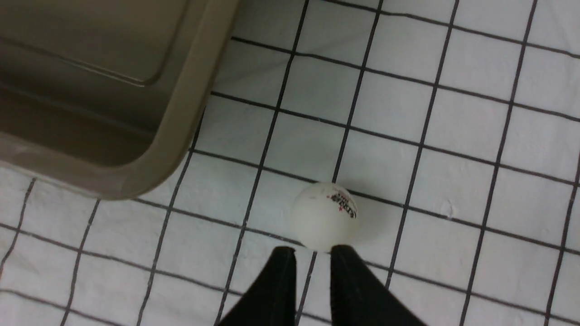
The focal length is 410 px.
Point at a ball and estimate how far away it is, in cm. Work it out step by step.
Pixel: (325, 211)
Edges: (293, 228), (356, 204)
Apparent size = √((356 - 293)² + (228 - 204)²) = 67 px
Physical size ≈ 4.0 cm
Distance from the camera = focal length × physical size / apparent size = 410 × 4.0 / 67 = 24.5 cm
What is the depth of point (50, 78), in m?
0.288
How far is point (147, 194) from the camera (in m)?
0.275
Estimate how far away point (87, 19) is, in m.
0.292
